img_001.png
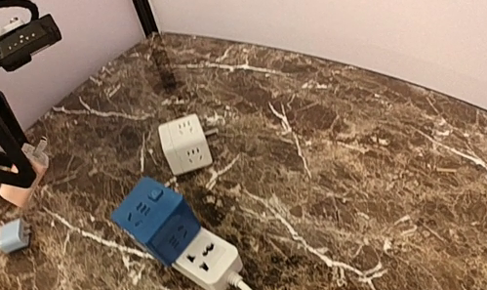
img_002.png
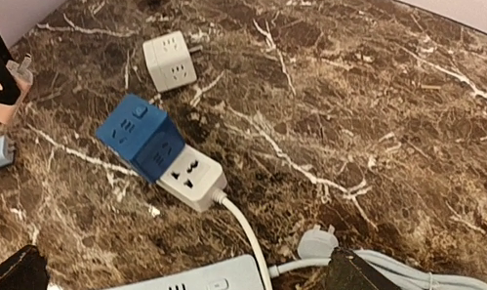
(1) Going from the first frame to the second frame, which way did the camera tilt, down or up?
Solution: Down.
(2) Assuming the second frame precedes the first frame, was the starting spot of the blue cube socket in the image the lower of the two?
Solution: No.
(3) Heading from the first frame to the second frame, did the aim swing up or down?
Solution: Down.
